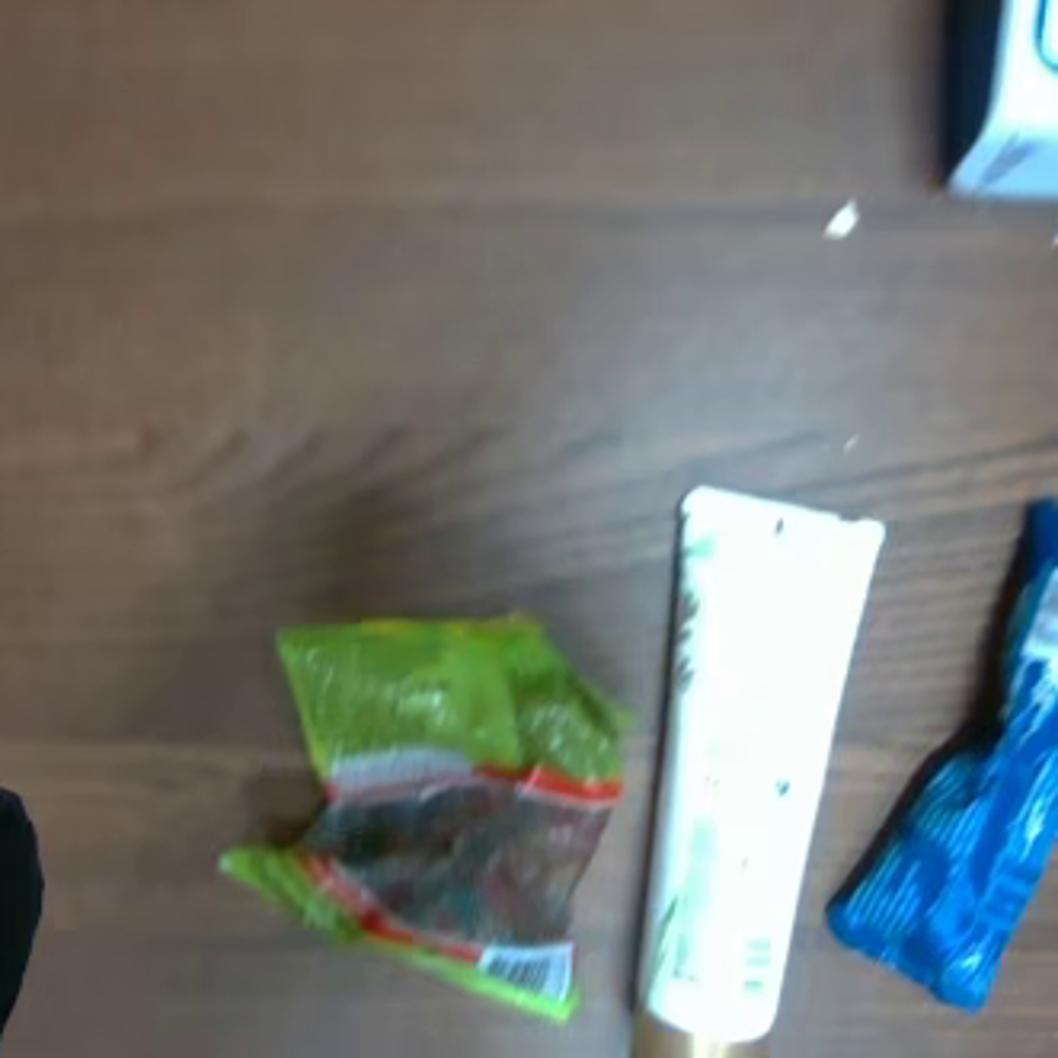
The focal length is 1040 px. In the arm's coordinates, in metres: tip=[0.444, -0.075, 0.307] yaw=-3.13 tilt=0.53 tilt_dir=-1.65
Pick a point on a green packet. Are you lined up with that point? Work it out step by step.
Green packet: pixel (461, 736)
Where the gripper would land: (526, 637)
Gap right in the picture ≈ -0.021 m
Gap up in the picture ≈ -0.034 m
Picture right, in the arm's axes = (cos(yaw), sin(yaw)) = (cos(-3.13), sin(-3.13)) = (-1.000, -0.012)
Picture up, in the arm's axes = (-sin(yaw), cos(yaw)) = (0.012, -1.000)
Move = gap right × picture right + gap up × picture up = -0.021 × (-1.000, -0.012) + (-0.034) × (0.012, -1.000) = (0.021, 0.034) m
Goal = tip + move = (0.444, -0.075) + (0.021, 0.034) = (0.465, -0.041) m
Distance to move = √(0.021² + 0.034²) = 0.040 m
Lined up (within 0.02 m)? 0.040 ≥ 0.02, so no
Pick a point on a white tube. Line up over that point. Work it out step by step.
White tube: pixel (775, 560)
Where the gripper would land: (526, 637)
Gap right in the picture ≈ 0.094 m
Gap up in the picture ≈ 0.027 m
Picture right, in the arm's axes = (cos(yaw), sin(yaw)) = (cos(-3.13), sin(-3.13)) = (-1.000, -0.012)
Picture up, in the arm's axes = (-sin(yaw), cos(yaw)) = (0.012, -1.000)
Move = gap right × picture right + gap up × picture up = 0.094 × (-1.000, -0.012) + 0.027 × (0.012, -1.000) = (-0.094, -0.028) m
Goal = tip + move = (0.444, -0.075) + (-0.094, -0.028) = (0.350, -0.103) m
Distance to move = √((-0.094)² + (-0.028)²) = 0.098 m
Lined up before the move (within 0.02 m)? 0.098 ≥ 0.02, so no
